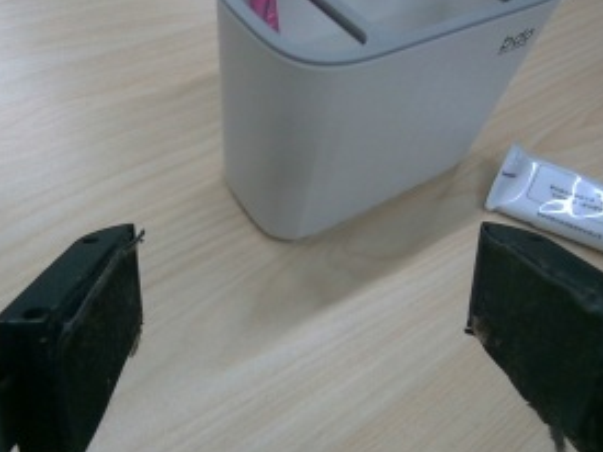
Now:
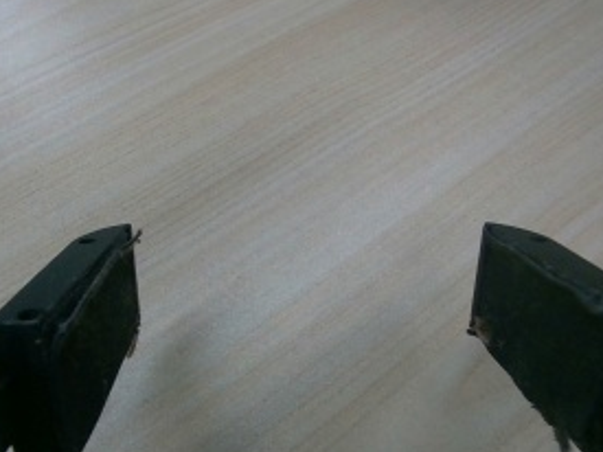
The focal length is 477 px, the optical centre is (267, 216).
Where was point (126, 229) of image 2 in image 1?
on the gripper
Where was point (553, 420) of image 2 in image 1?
on the gripper
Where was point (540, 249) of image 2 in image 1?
on the gripper
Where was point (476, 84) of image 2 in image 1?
out of view
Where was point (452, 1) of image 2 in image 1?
[444, 428]
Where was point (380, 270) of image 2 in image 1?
out of view
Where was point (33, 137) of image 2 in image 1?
out of view
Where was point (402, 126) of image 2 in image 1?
out of view
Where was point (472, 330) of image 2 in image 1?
on the gripper
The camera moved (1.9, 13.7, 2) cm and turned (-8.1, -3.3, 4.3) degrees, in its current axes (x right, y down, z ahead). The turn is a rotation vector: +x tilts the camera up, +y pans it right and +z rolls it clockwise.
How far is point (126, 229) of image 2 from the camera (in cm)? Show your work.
Same point in image 1: it moves with the camera, so can't triangulate
Depth by eye: about 9.1 cm
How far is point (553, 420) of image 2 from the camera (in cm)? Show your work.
Same point in image 1: it moves with the camera, so can't triangulate
Depth by eye: about 7.3 cm
